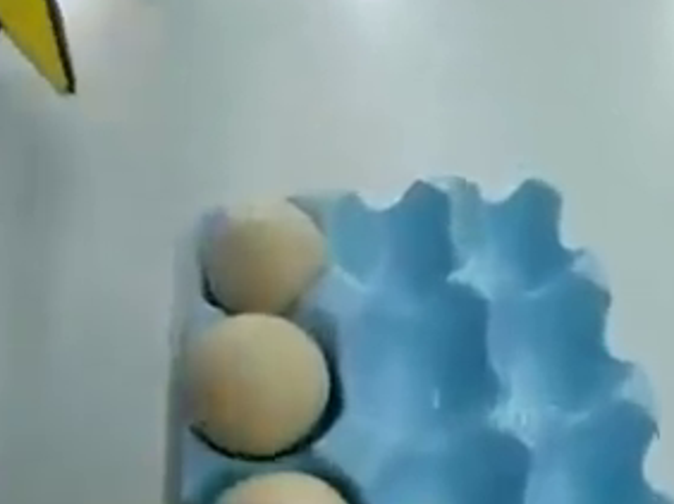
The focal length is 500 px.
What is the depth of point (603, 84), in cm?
26.2
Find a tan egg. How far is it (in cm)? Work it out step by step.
Location: (256, 371)
Opposite edges: (187, 385), (328, 385)
Size in the image = 328 − 187 = 141 px
Physical size ≈ 3.8 cm
Distance = focal length × physical size / size in the image = 500 × 3.8 / 141 = 13.5 cm
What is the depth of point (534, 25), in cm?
30.3
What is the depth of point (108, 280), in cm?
21.0
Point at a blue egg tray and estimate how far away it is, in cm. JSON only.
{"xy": [483, 419], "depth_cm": 12.9}
